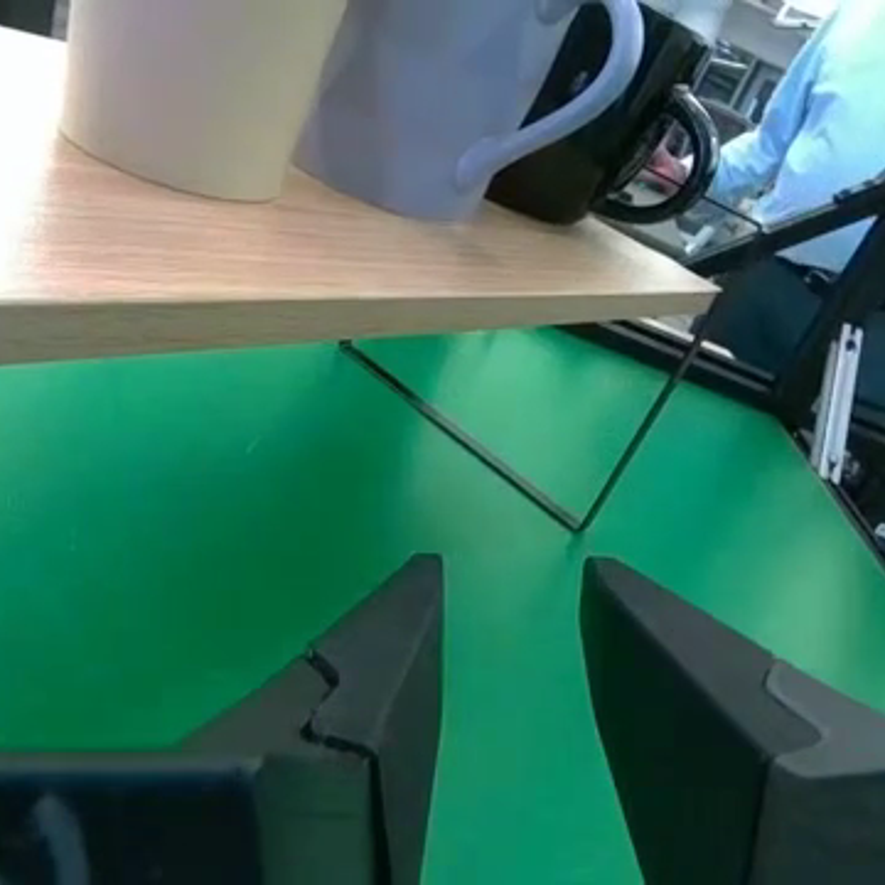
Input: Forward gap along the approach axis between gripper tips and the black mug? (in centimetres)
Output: 27.7 cm forward.
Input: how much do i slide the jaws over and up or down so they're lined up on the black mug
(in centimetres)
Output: Just 4.1 cm to the right and 4.5 cm up.
